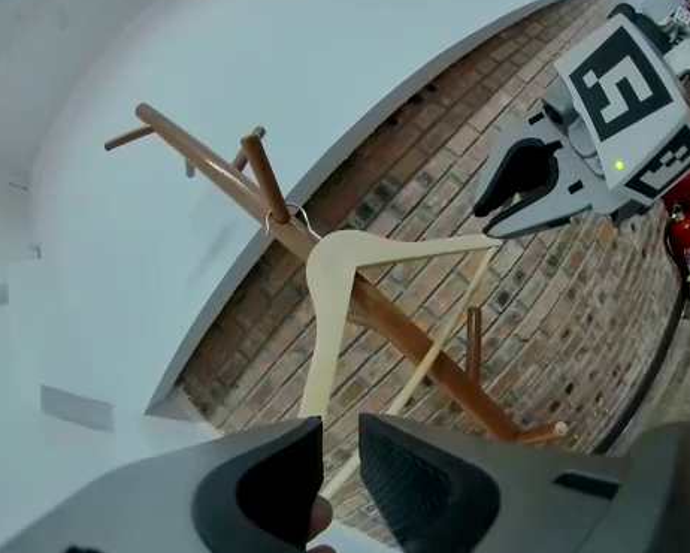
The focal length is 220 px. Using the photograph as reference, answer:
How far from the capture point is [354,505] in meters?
0.50

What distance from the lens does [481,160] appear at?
1.749 ft

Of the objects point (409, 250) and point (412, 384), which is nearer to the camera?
point (412, 384)

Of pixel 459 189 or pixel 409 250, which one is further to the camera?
pixel 459 189

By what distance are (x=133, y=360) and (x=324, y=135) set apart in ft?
2.37

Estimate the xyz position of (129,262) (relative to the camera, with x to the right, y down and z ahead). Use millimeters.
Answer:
(-546, -56, 442)

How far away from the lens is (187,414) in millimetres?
532

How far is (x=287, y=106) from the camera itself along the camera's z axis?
42.9cm

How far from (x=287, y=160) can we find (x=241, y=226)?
0.519ft

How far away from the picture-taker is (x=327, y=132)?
1.379ft

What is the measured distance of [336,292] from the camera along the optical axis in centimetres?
19.3

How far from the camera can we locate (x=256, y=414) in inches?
21.60

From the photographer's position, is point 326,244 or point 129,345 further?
point 129,345

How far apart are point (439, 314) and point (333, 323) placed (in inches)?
16.62

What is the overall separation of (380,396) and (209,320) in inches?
18.61

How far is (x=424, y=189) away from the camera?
1.779ft

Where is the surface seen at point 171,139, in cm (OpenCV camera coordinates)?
(-25.2, -21.4, 26.4)
